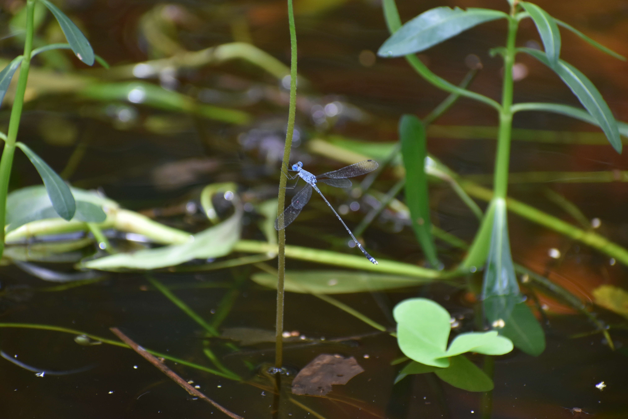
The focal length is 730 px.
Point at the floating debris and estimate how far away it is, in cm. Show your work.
Location: (324, 374)
Edge pixels: (292, 387), (356, 362)
Apparent size = √((356 − 292)² + (387 − 362)²) = 69 px
True size ≈ 2.0 cm
Depth = focal length × true size / apparent size = 730 × 2.0 / 69 = 21.2 cm
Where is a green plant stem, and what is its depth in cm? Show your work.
Location: (505, 116)
Edge pixels: (499, 198), (512, 17)
Apparent size = √((512 − 499)² + (198 − 17)²) = 181 px
True size ≈ 6.2 cm
Depth = focal length × true size / apparent size = 730 × 6.2 / 181 = 25.0 cm
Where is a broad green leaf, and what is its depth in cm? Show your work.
Location: (337, 281)
Edge pixels: (252, 279), (429, 281)
Apparent size = √((429 − 252)² + (281 − 279)²) = 177 px
True size ≈ 6.2 cm
Depth = focal length × true size / apparent size = 730 × 6.2 / 177 = 25.6 cm
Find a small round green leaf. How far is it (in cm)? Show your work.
Location: (422, 330)
Edge pixels: (410, 298), (437, 366)
Apparent size = √((437 − 410)² + (366 − 298)²) = 73 px
True size ≈ 2.2 cm
Depth = focal length × true size / apparent size = 730 × 2.2 / 73 = 22.0 cm
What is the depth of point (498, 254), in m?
0.25
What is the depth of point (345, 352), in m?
0.22
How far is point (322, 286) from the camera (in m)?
0.25
